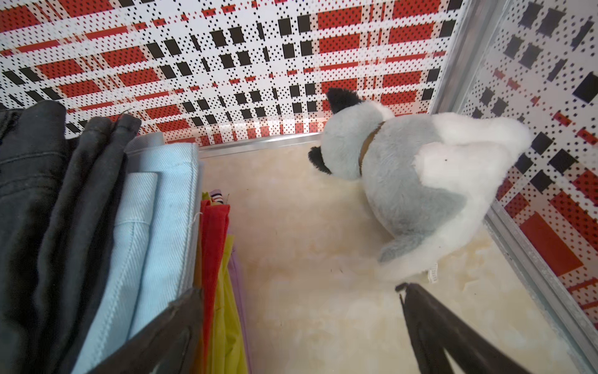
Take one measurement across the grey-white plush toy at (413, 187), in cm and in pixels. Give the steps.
Real span ≈ 17.0 cm
Endpoints: (397, 280), (426, 114)
Span in pixels = √((426 − 397)² + (280 − 114)²) = 169 px
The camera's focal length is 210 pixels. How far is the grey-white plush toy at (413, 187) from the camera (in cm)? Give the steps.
Distance from the camera = focal length × real span / span in pixels = 210 × 17.0 / 169 = 21.1 cm
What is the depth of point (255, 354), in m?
0.216
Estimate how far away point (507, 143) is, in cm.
19.2
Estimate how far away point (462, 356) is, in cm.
6.1
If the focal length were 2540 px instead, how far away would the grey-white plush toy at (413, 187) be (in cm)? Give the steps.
Distance from the camera = focal length × real span / span in pixels = 2540 × 17.0 / 169 = 255.5 cm
